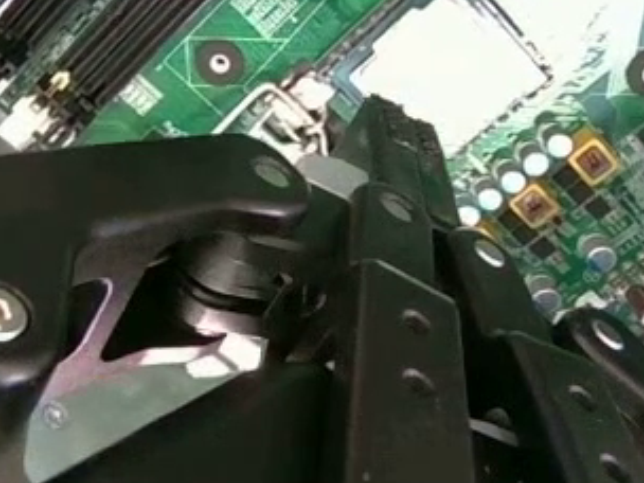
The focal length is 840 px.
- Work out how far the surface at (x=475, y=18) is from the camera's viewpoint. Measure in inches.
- 7.6 in
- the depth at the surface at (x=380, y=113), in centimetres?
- 15.8 cm
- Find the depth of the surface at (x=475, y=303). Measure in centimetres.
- 11.3 cm
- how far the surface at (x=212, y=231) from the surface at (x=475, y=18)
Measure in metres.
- 0.112 m
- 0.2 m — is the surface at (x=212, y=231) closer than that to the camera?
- yes
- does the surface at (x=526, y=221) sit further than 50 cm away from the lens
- no
